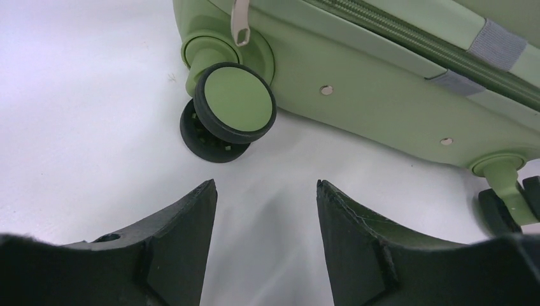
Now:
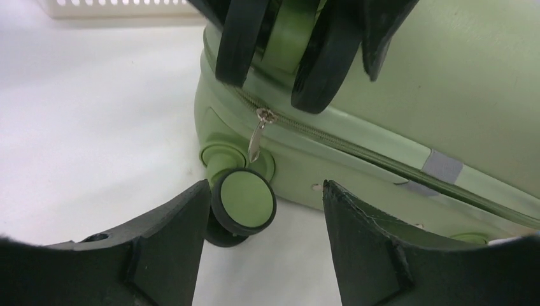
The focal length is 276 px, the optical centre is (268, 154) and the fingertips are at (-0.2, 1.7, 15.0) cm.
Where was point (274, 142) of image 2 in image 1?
[269, 18]
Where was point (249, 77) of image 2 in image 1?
out of view
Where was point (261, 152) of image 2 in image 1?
[252, 35]
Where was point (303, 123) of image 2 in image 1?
out of view
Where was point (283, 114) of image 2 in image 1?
out of view
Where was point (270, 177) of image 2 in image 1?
[270, 79]
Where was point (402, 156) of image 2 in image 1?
[443, 29]
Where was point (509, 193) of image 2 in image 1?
out of view
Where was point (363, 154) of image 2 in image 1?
[390, 29]
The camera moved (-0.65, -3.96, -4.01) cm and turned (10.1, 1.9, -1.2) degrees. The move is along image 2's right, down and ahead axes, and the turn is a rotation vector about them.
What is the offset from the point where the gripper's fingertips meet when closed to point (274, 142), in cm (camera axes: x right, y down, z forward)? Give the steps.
Match in image 1: (269, 18)
Lens distortion: small
Without the rotation = (269, 18) rotated by (-10.1, -1.9, 1.2) degrees = (262, 74)
Shift in y = 74 - 142 = -68 px
Pixels from centre = 74 - 154 = -80 px
Depth = (focal length · move down - pixels from centre · move ahead) / shift = (276 · (-3.96) - (-80) · (-4.01)) / (-68) = (-1092.96 - 320.8) / (-68) = -1413.76 / (-68) = 20.8 cm
Right of the camera = (x - centre x) · depth / focal length = (274 - 268) · 20.8 / 276 = 0.5 cm
Down from the camera = (y - centre y) · depth / focal length = (142 - 154) · 20.8 / 276 = -0.9 cm
Offset = (right, down, depth) - fingertips = (0.5, -0.9, 20.8) - (-0.2, 1.7, 15.0) = (0.7, -2.6, 5.8) cm
Between the fingers? no
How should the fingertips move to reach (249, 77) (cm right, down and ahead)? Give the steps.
Match in image 1: out of view, so can't triangulate
Estimated depth ≈ 17.1 cm
Right of the camera = (x - centre x) · depth / focal length = (249 - 268) · 17.1 / 276 = -1.2 cm
Down from the camera = (y - centre y) · depth / focal length = (77 - 154) · 17.1 / 276 = -4.8 cm
Offset = (right, down, depth) - fingertips = (-1.2, -4.8, 17.1) - (-0.2, 1.7, 15.0) = (-1.0, -6.5, 2.1) cm
Between the fingers? no
